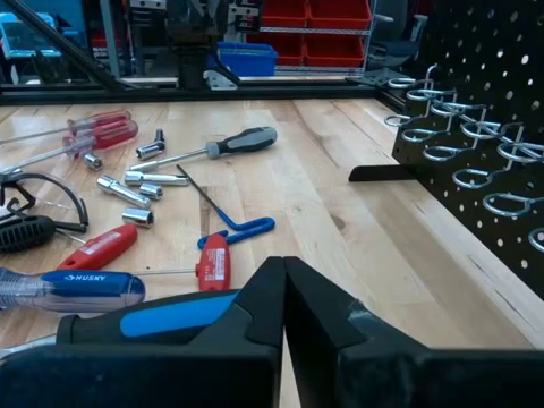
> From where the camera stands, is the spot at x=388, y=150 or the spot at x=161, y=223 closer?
spot at x=161, y=223
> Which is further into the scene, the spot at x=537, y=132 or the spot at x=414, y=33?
spot at x=414, y=33
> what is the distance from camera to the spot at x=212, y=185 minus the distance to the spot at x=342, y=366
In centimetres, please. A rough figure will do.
36
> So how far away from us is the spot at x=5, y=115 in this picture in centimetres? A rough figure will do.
58
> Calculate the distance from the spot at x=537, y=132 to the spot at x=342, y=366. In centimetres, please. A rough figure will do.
28
